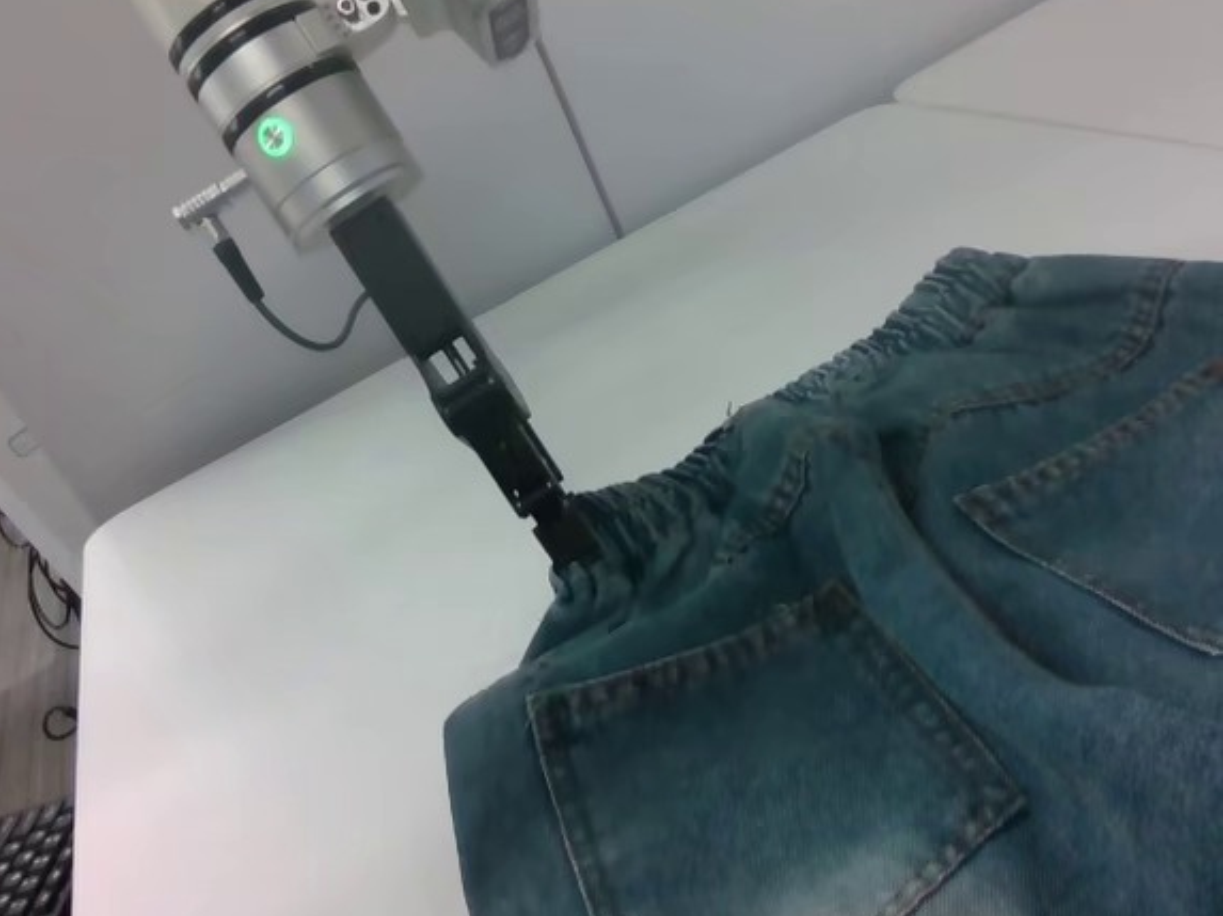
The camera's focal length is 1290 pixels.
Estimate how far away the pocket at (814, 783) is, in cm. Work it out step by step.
Actual span ≈ 11.2 cm
Endpoints: (575, 872), (966, 728)
Span in the image = sqrt((966 - 575)^2 + (872 - 728)^2) = 417 px
Distance from the camera = focal length * actual span / span in the image = 1290 * 11.2 / 417 = 34.6 cm
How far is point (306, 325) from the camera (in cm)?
81.4
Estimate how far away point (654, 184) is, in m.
0.84
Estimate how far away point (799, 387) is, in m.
0.53
